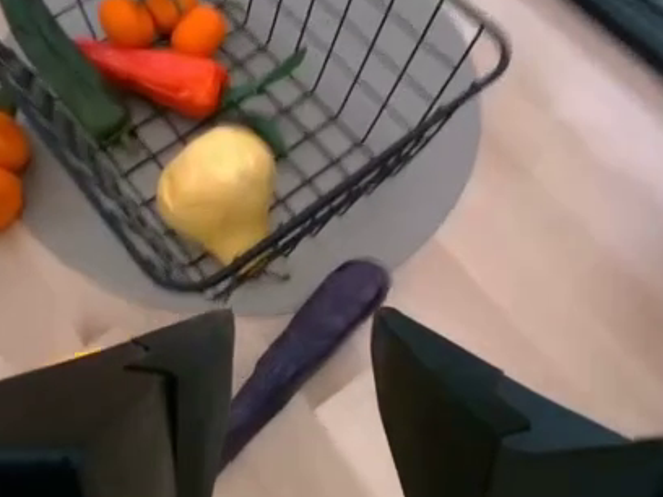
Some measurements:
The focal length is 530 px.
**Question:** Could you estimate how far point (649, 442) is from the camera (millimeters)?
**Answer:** 47 millimeters, roughly.

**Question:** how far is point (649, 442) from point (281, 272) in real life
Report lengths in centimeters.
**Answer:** It comes to 30.6 centimeters.

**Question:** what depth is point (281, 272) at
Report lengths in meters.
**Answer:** I'd say 0.347 meters.

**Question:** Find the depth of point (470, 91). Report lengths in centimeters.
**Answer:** 27.9 centimeters, roughly.

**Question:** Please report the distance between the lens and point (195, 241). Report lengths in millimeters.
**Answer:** Its depth is about 343 millimeters.

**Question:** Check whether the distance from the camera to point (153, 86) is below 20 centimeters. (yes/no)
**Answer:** no

